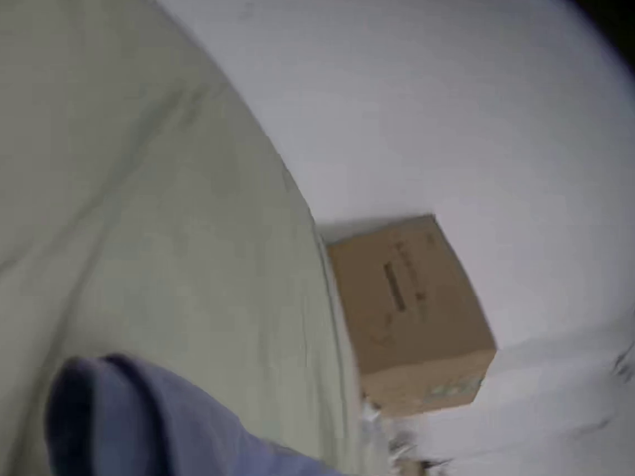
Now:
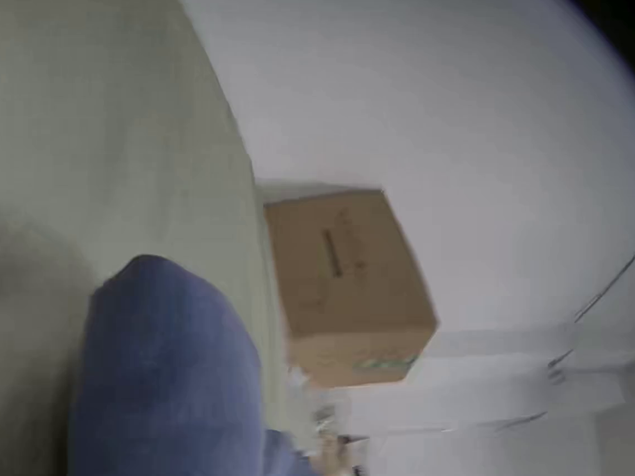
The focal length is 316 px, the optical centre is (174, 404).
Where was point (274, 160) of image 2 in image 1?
[331, 201]
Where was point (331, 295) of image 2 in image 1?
[397, 329]
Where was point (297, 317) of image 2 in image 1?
[367, 353]
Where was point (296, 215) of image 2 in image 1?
[357, 251]
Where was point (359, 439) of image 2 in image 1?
[439, 463]
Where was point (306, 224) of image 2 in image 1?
[367, 260]
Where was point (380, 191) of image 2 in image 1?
[431, 217]
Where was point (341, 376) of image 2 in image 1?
[413, 404]
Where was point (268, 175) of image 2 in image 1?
[328, 217]
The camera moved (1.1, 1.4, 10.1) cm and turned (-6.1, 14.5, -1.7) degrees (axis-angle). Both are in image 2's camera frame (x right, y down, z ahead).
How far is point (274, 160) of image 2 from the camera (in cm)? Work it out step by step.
Match in image 1: (331, 201)
Lens distortion: too large to triangulate
Estimated depth ≈ 83.1 cm
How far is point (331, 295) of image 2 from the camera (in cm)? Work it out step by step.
Match in image 1: (397, 329)
Lens distortion: too large to triangulate
Estimated depth ≈ 86.3 cm
